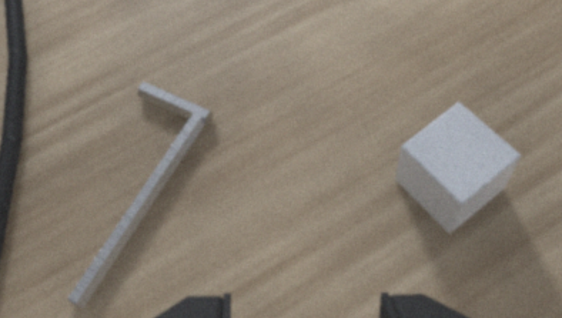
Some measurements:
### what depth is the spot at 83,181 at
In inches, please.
About 7.1 inches.

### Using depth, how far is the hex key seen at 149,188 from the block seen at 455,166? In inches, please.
About 3.2 inches.

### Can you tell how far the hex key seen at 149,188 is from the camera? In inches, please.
About 6.8 inches.

